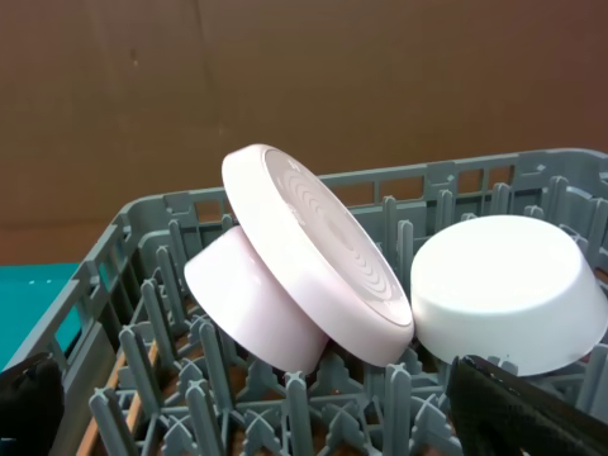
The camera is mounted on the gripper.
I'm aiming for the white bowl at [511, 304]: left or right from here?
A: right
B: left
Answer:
A
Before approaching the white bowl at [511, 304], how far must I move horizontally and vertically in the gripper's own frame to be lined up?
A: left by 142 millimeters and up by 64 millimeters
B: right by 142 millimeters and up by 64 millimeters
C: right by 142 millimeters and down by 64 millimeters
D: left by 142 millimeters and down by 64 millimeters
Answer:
C
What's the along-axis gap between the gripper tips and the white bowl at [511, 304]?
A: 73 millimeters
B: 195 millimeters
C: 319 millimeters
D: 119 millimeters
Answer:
D
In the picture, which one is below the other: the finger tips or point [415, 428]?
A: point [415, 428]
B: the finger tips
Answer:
A
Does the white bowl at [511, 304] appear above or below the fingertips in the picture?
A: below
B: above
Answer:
B
